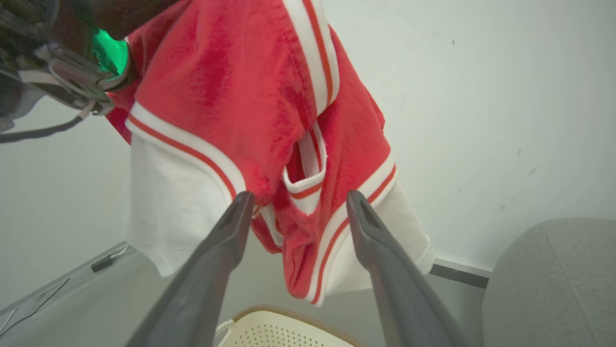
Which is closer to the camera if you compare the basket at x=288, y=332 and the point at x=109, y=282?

The basket at x=288, y=332.

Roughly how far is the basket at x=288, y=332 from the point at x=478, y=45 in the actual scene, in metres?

0.650 m.

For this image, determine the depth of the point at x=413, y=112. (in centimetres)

51.6 cm.

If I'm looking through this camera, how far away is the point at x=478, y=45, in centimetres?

41.5 cm.

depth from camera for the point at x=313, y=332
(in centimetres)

43.2 cm.

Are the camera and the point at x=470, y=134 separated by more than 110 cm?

No.

